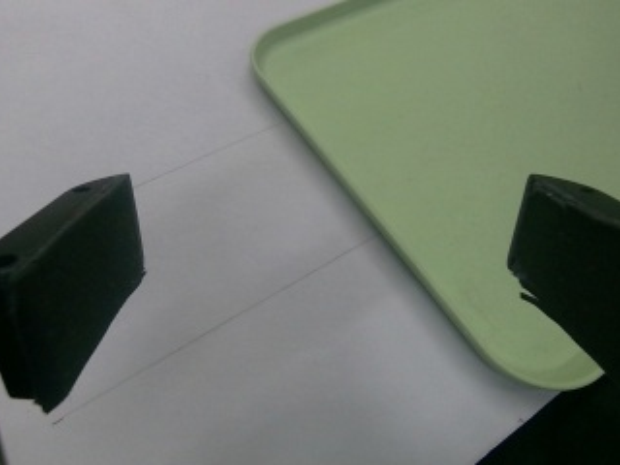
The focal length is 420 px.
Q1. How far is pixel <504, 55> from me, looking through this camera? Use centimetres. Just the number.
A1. 28.7

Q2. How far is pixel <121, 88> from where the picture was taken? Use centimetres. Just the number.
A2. 25.9

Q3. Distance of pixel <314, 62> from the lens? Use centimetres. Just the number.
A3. 27.1

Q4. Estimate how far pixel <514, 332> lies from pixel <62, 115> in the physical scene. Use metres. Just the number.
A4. 0.277

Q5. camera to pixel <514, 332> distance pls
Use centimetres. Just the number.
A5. 20.1

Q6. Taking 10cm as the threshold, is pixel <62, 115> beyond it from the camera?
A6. Yes

